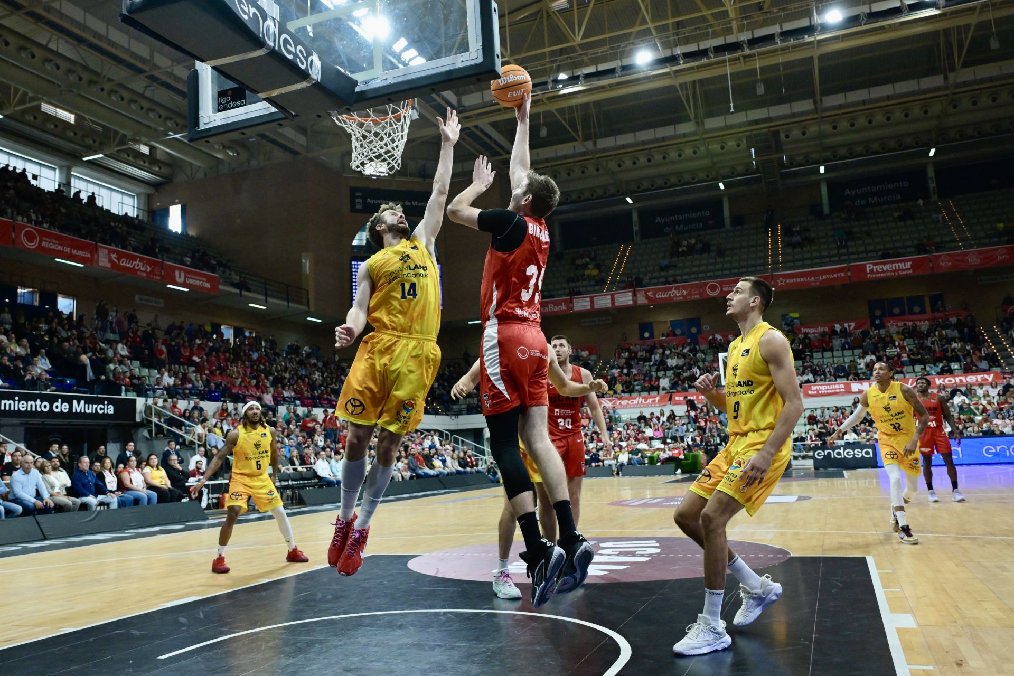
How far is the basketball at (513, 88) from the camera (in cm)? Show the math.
Opposite edges: (511, 64), (511, 107)
Real size: about 30.2 cm
Size in pixels = 107 - 64 = 43 px
Focal length: about 740 px
Distance from the camera = focal length * real size / size in pixels = 740 * 30.2 / 43 = 519.7 cm
